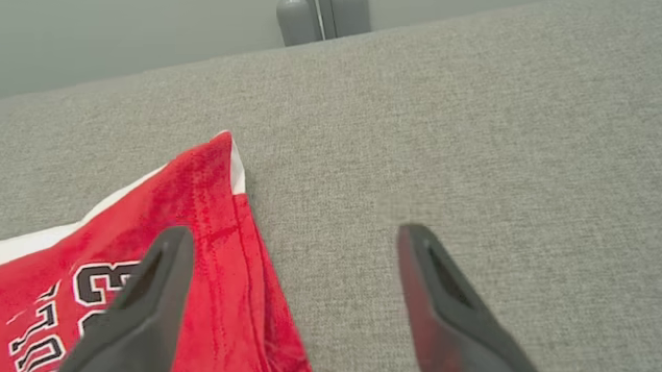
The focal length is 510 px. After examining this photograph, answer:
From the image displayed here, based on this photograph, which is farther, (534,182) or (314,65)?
(314,65)

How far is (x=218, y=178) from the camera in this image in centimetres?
22.8

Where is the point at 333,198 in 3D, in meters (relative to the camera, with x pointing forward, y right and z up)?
(0.243, 0.001, -0.006)

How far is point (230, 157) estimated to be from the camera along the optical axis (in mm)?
237

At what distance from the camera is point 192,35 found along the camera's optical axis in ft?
2.065

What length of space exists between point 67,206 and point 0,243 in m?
0.040

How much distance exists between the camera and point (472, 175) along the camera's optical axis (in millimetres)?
241

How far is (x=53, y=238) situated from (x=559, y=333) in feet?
0.722

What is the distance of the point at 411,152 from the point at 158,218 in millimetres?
123

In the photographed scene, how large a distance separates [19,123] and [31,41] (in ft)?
1.172

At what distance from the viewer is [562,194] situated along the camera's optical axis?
229mm

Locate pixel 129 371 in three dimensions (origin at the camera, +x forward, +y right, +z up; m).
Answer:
(0.073, -0.030, -0.028)

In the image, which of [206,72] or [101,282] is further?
[206,72]

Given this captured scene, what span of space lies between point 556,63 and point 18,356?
288 millimetres

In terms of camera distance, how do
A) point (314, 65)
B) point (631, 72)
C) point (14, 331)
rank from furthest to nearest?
point (314, 65)
point (631, 72)
point (14, 331)

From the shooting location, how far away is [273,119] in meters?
0.290

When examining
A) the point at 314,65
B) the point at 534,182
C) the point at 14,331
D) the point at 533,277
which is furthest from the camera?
the point at 314,65

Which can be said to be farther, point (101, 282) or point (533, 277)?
point (533, 277)

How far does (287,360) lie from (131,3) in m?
0.540

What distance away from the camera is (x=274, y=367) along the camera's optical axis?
0.586 feet

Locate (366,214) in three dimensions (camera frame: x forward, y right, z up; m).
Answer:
(0.235, 0.016, -0.013)

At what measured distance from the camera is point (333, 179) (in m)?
0.251

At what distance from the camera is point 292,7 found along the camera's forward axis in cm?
60.4
